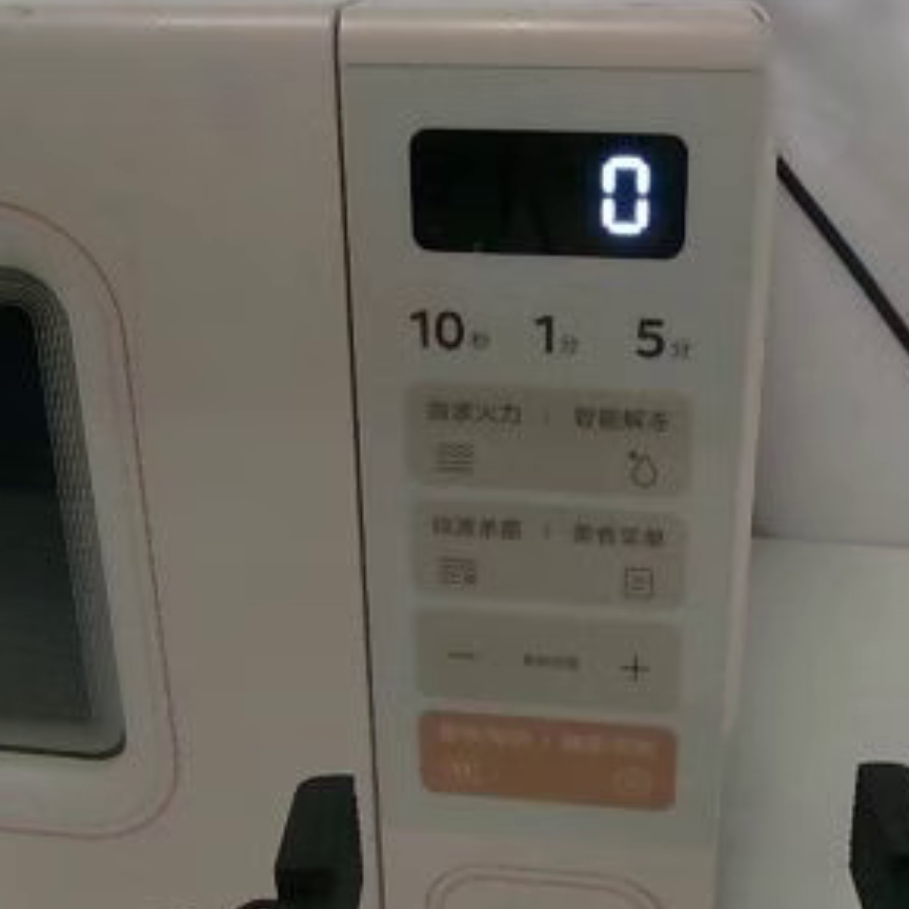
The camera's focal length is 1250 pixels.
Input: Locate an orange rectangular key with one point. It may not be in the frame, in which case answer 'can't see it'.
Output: (553,759)
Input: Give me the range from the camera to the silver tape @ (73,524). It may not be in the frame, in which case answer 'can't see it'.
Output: can't see it
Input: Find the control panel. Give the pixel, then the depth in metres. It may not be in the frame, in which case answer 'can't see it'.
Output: (553,579), 0.259 meters
